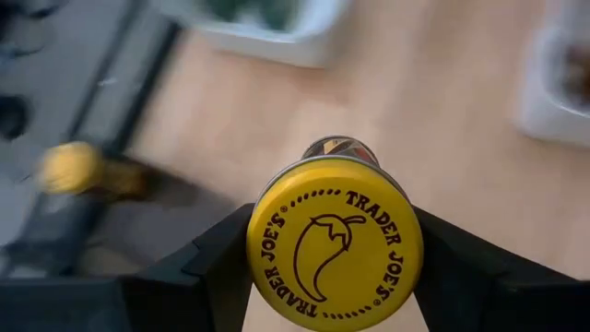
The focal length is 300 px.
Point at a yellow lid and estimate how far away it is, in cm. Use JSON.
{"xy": [335, 244], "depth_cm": 7.5}
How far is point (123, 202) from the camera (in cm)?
38.1
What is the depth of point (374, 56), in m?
0.354
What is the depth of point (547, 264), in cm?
28.0
